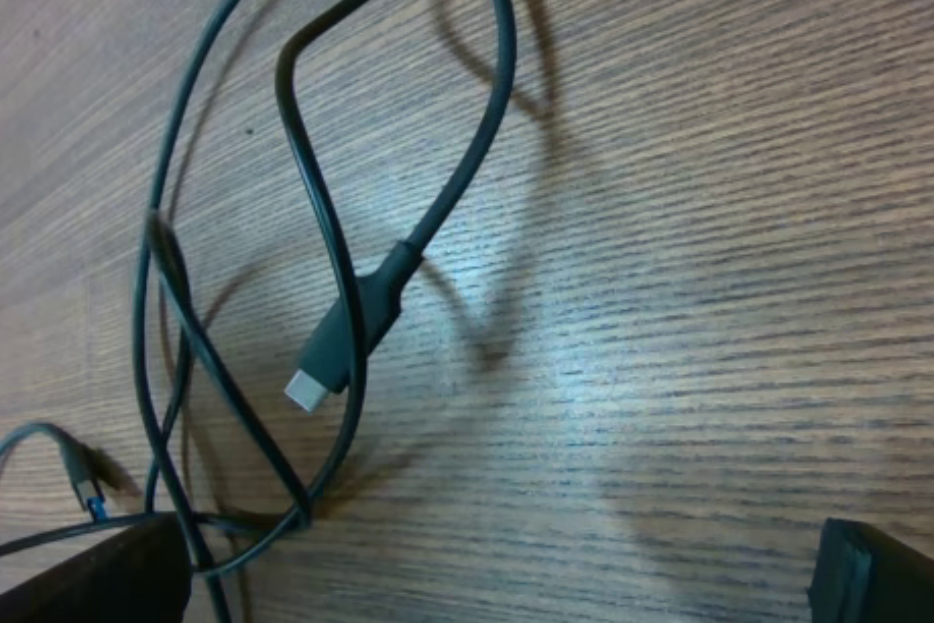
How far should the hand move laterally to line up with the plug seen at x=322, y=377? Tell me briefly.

It's 4.3 cm left.

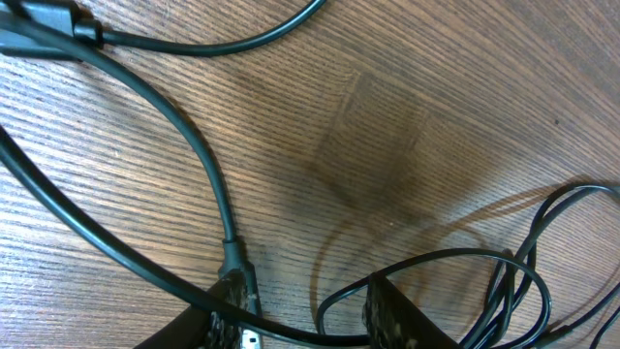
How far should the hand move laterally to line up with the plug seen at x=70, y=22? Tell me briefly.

It's 6.3 cm left.

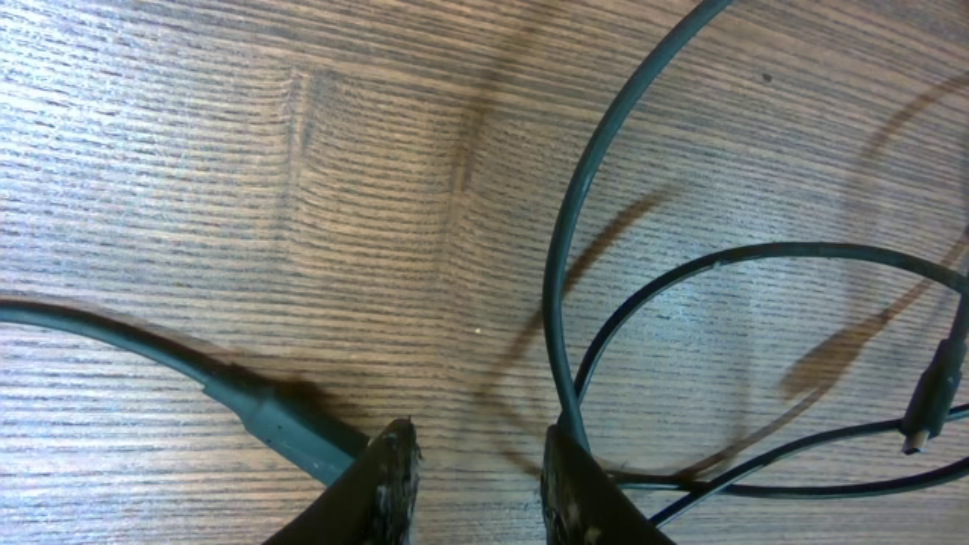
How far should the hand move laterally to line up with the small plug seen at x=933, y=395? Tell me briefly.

It's 14.3 cm right.

